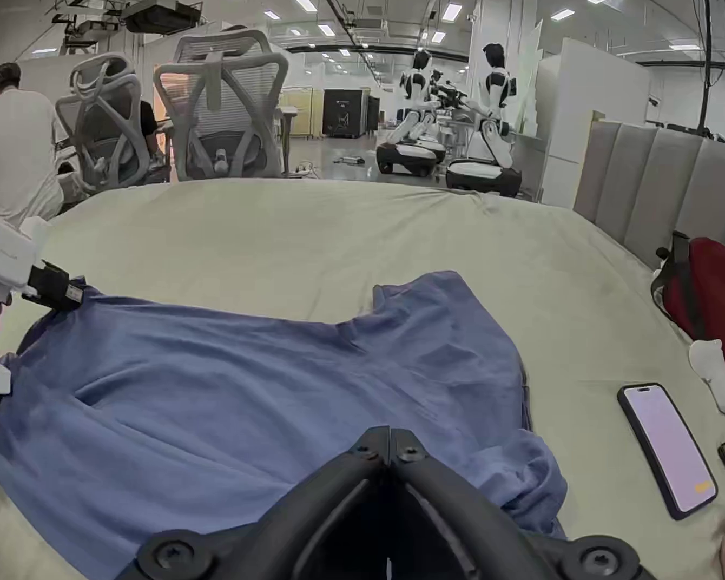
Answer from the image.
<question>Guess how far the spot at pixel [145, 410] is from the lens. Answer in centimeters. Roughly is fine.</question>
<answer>21 centimeters</answer>
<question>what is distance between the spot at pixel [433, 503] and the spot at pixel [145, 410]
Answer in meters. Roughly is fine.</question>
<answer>0.26 meters</answer>
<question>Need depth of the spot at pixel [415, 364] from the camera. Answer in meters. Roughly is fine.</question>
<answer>0.29 meters</answer>
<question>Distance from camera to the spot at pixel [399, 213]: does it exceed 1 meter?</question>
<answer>No</answer>
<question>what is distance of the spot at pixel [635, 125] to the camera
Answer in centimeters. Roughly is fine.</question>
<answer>53 centimeters</answer>
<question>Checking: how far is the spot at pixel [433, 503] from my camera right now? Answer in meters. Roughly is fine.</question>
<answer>0.06 meters</answer>
